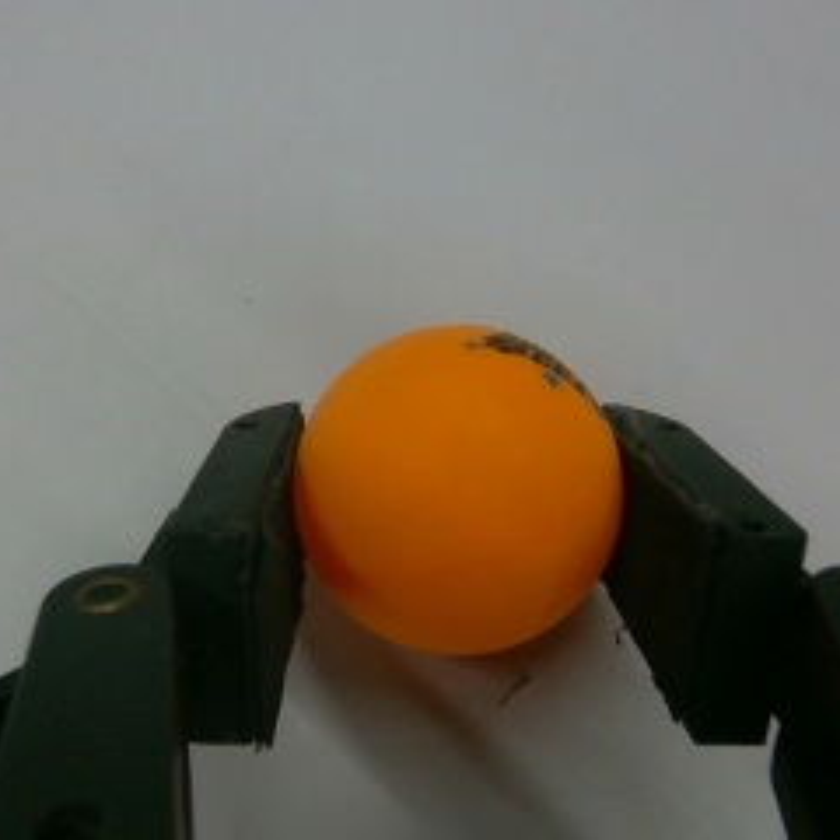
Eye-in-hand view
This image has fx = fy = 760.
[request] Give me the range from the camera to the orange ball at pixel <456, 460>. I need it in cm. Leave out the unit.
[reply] 6.9
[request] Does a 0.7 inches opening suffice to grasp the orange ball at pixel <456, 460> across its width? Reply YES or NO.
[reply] NO
